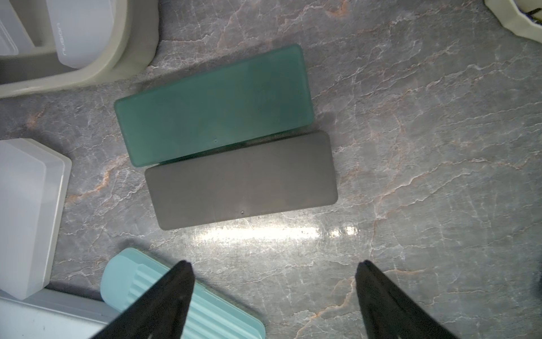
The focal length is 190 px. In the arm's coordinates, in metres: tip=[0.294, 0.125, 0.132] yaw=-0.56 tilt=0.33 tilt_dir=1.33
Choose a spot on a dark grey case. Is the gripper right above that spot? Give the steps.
Dark grey case: pixel (273, 177)
Going straight down, the gripper lands at: (282, 206)
Offset right in the picture ~ -0.008 m
Offset up in the picture ~ 0.027 m
Picture right, in the arm's axes = (cos(yaw), sin(yaw)) = (cos(-0.56), sin(-0.56)) = (0.847, -0.531)
Picture up, in the arm's axes = (-sin(yaw), cos(yaw)) = (0.531, 0.847)
Move = offset right * picture right + offset up * picture up = -0.008 * (0.847, -0.531) + 0.027 * (0.531, 0.847) = (0.008, 0.027) m
New position = tip + move = (0.294, 0.125) + (0.008, 0.027) = (0.302, 0.152) m
Distance to move = sqrt(0.008**2 + 0.027**2) = 0.028 m
Lined up (within 0.02 m)? 0.028 >= 0.02, so no
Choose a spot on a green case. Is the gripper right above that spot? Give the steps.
Green case: pixel (240, 102)
Going straight down, the gripper lands at: (282, 206)
Offset right in the picture ~ -0.040 m
Offset up in the picture ~ 0.092 m
Picture right, in the arm's axes = (cos(yaw), sin(yaw)) = (cos(-0.56), sin(-0.56)) = (0.847, -0.531)
Picture up, in the arm's axes = (-sin(yaw), cos(yaw)) = (0.531, 0.847)
Move = offset right * picture right + offset up * picture up = -0.040 * (0.847, -0.531) + 0.092 * (0.531, 0.847) = (0.015, 0.099) m
New position = tip + move = (0.294, 0.125) + (0.015, 0.099) = (0.309, 0.224) m
Distance to move = sqrt(0.015**2 + 0.099**2) = 0.100 m
Lined up (within 0.02 m)? 0.100 >= 0.02, so no
